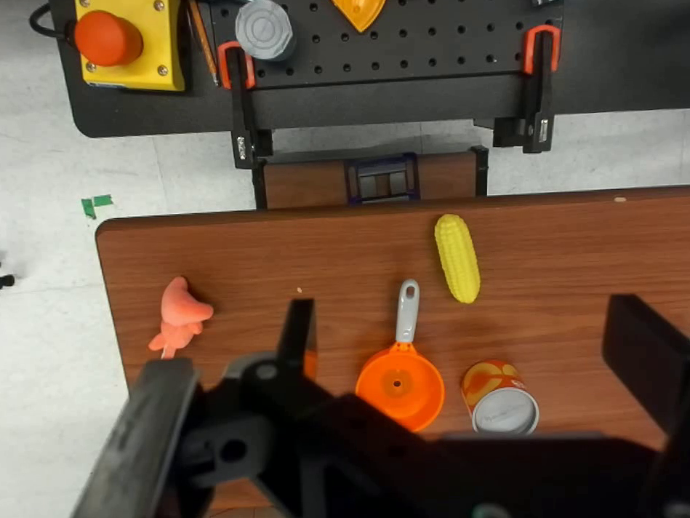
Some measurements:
Relative to the camera, pixel [308, 34] sits at a depth of 46.3 cm.
From the look of it, pixel [299, 321] is 13.9 cm from the camera.
In this image, the depth of pixel [345, 89] is roughly 48.1 cm.
Going straight from pixel [299, 321] to pixel [48, 79] covers 130.0 cm.
